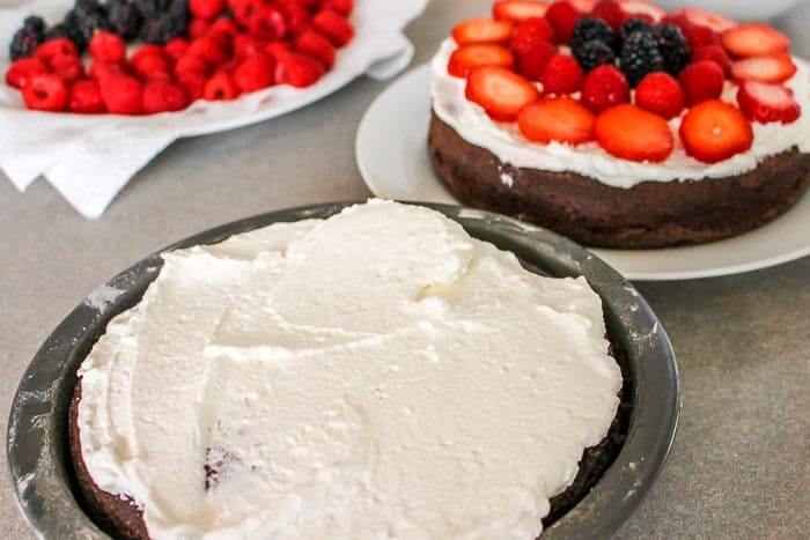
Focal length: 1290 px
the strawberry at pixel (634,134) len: 37 mm
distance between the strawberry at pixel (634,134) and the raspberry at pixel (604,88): 36 mm
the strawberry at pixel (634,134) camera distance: 592 mm
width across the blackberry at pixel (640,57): 21 mm
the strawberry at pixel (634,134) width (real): 24 mm
